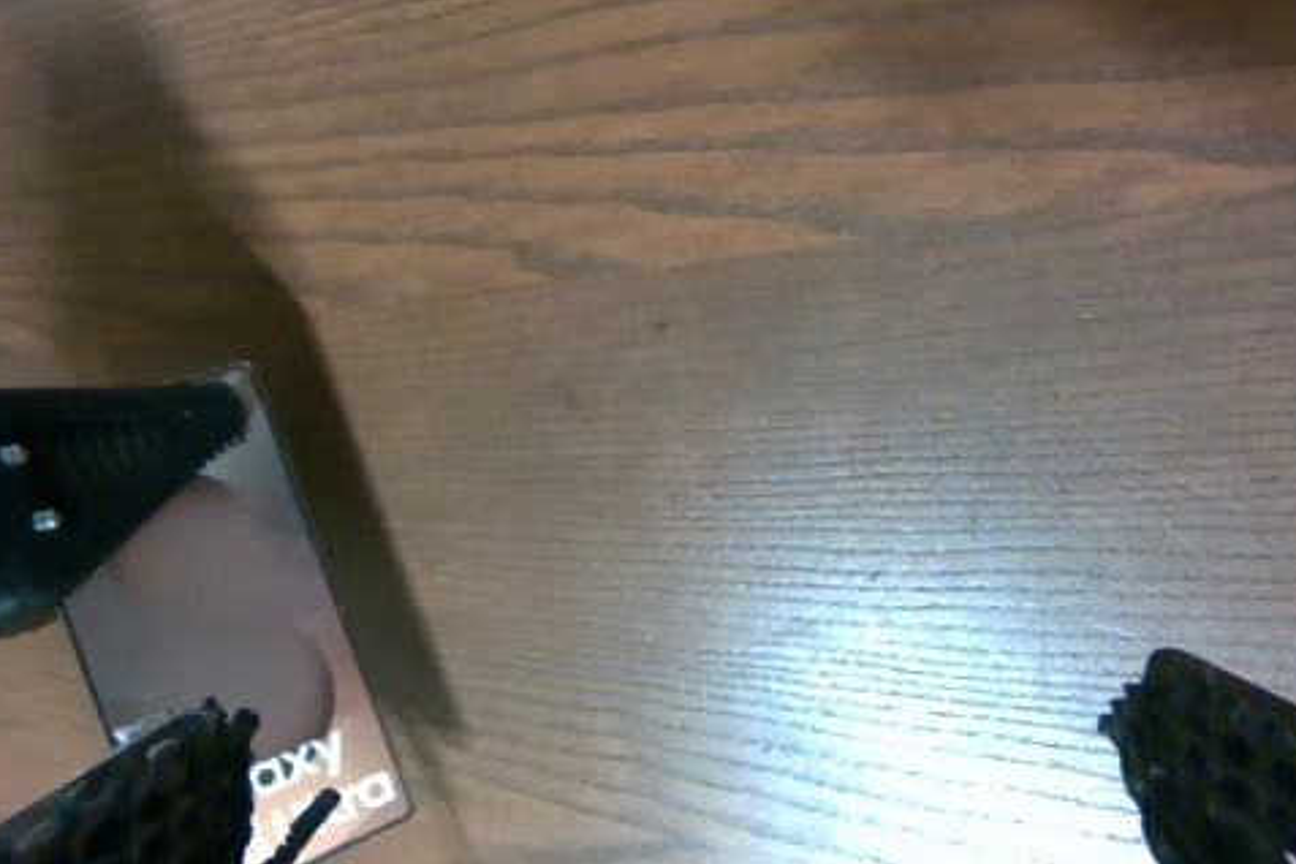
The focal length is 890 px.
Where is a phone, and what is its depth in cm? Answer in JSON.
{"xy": [207, 620], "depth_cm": 29.0}
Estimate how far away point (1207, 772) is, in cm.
7.6
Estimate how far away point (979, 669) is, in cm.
23.2
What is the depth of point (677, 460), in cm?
26.0
